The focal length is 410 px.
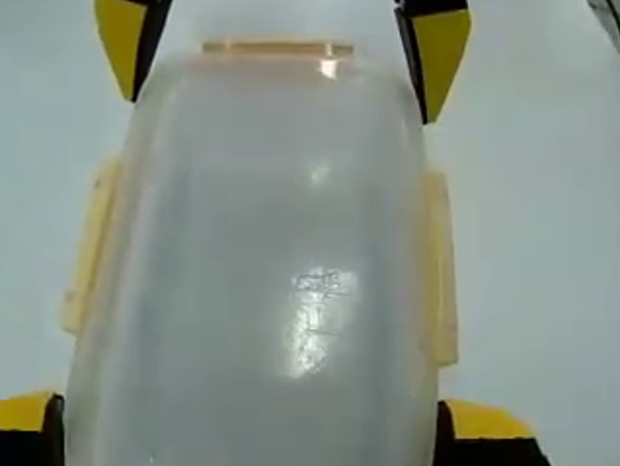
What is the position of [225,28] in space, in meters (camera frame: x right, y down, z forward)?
(-0.056, -0.142, 0.256)

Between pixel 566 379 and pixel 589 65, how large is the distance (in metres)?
0.248

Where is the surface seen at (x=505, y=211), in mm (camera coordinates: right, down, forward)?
(107, -10, 206)

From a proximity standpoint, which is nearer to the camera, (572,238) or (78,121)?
(572,238)

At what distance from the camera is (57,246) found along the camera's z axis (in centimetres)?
19.0

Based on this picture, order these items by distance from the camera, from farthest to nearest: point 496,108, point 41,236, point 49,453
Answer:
point 496,108 → point 41,236 → point 49,453

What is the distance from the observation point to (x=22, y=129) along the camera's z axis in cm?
22.1

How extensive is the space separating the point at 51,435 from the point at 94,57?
0.865 feet

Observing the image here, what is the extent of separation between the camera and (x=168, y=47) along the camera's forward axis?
0.248m

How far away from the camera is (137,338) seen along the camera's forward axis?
130 mm

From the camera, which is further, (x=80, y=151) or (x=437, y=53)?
(x=80, y=151)

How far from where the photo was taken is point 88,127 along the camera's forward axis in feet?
0.725

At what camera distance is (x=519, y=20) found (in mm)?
276

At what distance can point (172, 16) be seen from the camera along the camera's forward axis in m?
0.262

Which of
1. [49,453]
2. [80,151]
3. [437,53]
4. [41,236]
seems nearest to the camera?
[49,453]

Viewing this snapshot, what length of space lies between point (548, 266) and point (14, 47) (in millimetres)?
419

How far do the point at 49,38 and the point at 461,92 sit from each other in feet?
1.030

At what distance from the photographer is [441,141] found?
0.222 m

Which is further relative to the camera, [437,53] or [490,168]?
[490,168]

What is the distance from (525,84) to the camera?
245 mm

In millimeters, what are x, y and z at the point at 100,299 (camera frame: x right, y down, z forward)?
(-75, 25, 133)

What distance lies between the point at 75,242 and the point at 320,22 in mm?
213
